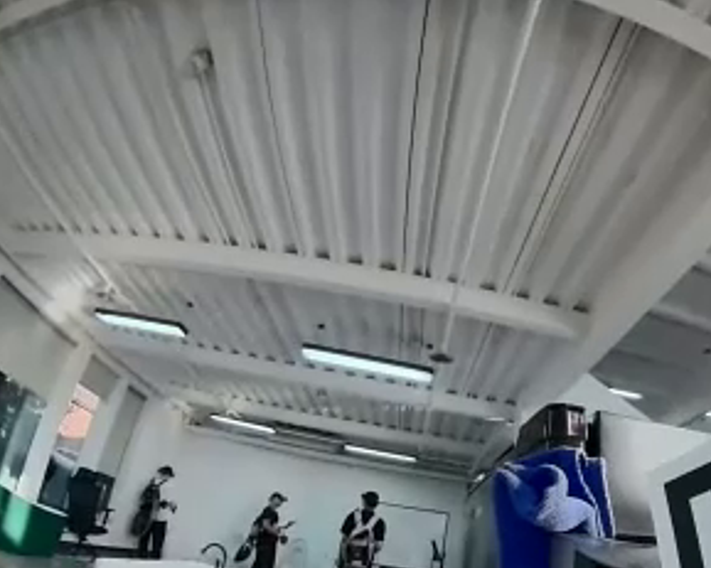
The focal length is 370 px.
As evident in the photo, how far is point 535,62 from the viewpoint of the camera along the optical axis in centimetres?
146.3

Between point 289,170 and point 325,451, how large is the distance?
382.2 cm

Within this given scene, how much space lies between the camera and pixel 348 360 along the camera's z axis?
3.25 m

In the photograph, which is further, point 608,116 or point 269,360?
point 269,360

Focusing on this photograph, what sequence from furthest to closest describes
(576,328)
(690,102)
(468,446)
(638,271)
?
1. (468,446)
2. (576,328)
3. (638,271)
4. (690,102)

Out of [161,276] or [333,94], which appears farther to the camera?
[161,276]

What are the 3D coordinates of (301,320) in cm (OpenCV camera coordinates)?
(-50.9, 33.4, 365.9)

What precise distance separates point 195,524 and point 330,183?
15.643 ft

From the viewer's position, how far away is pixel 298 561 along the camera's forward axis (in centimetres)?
410.9

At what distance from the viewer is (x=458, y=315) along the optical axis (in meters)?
2.90

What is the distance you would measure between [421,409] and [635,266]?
9.731 ft

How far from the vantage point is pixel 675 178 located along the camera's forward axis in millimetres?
1488

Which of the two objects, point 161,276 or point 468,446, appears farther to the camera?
point 468,446

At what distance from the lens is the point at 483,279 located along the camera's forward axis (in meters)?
2.54

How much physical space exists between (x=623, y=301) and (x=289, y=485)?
4586 mm

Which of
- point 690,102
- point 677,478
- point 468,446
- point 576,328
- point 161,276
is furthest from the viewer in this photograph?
point 468,446

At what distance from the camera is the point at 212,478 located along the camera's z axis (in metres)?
4.84

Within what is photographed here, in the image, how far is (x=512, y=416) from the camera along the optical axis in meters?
3.76

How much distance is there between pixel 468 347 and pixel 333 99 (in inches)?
88.74

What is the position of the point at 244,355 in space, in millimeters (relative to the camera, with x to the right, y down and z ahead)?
(-1337, 797, 4593)

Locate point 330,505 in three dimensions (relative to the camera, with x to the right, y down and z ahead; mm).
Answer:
(-478, 2803, 4409)

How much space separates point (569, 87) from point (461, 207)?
2.901ft

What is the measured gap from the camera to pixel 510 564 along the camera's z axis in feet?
0.51
